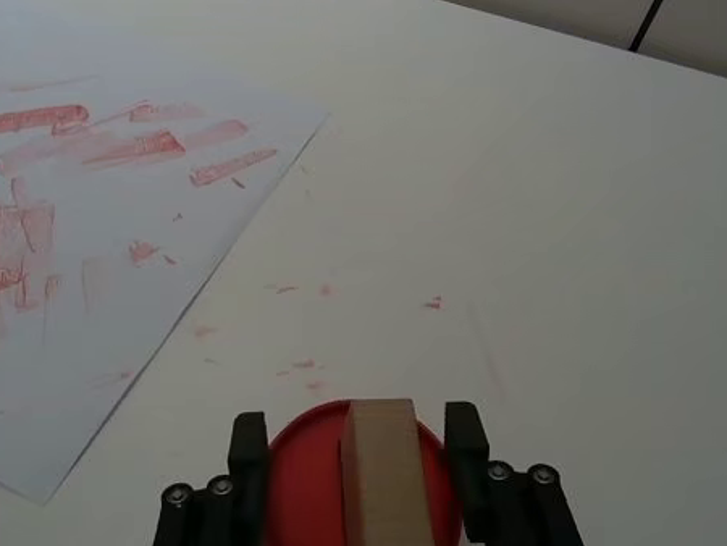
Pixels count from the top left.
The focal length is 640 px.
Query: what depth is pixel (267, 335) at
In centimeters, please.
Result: The range from the camera to pixel (267, 335) is 23.9 centimeters.
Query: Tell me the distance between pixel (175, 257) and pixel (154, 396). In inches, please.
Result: Measured point to point, pixel (175, 257) and pixel (154, 396) are 2.4 inches apart.
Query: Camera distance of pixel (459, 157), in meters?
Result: The range from the camera to pixel (459, 157) is 0.313 meters.
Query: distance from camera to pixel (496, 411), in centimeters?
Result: Relative to the camera, pixel (496, 411) sits at a depth of 23.3 centimeters.
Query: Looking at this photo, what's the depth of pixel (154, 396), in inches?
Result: The range from the camera to pixel (154, 396) is 8.6 inches.
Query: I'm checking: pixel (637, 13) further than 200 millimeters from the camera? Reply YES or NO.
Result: YES.
